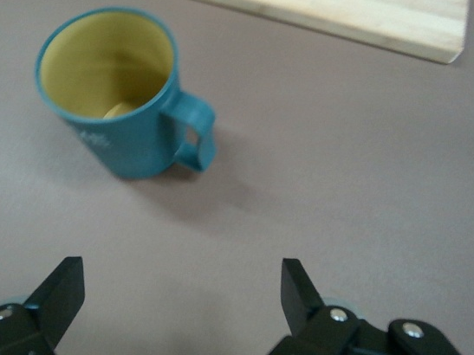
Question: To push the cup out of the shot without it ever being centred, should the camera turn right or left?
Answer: right

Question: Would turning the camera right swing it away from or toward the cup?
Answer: away from

